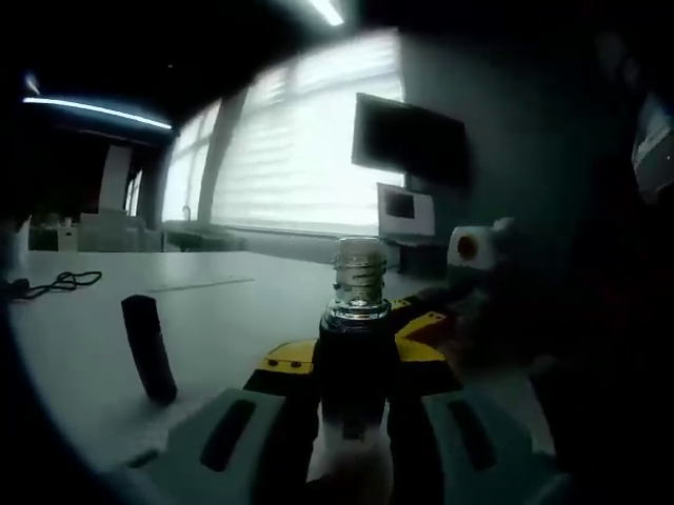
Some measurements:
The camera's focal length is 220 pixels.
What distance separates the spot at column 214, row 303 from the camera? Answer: Roughly 33.7 centimeters from the viewpoint.
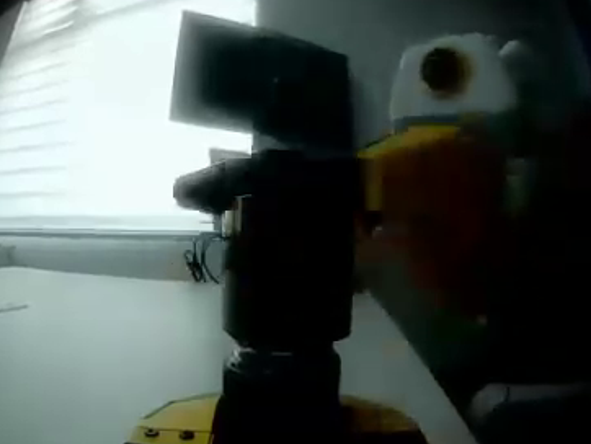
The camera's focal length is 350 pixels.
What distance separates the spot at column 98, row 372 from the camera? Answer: Roughly 25.2 centimeters from the viewpoint.
